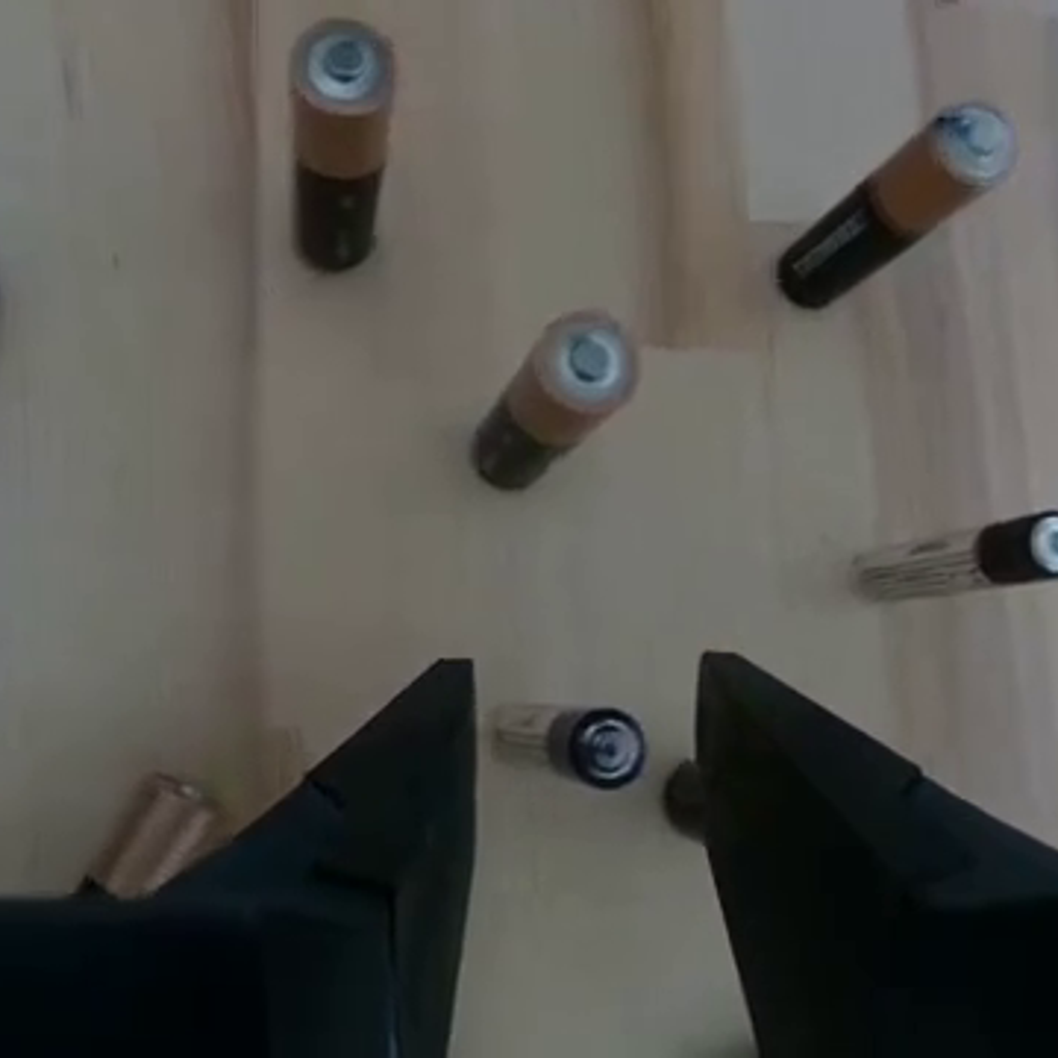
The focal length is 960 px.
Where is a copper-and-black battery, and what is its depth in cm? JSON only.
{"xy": [339, 57], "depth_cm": 12.2}
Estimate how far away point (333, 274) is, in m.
0.168
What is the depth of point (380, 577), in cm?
16.1
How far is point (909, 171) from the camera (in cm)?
14.4
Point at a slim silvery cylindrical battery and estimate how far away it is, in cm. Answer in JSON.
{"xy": [1027, 548], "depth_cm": 13.8}
